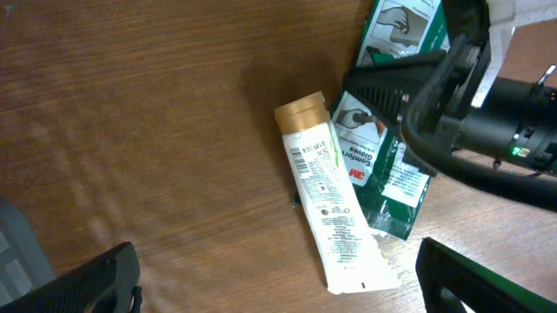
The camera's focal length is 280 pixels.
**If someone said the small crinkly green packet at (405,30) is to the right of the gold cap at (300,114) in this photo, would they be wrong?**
No

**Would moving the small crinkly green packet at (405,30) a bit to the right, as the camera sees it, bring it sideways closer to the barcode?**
No

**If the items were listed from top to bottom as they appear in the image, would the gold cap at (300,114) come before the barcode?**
Yes

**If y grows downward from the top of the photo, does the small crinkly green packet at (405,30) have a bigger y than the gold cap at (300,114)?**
No

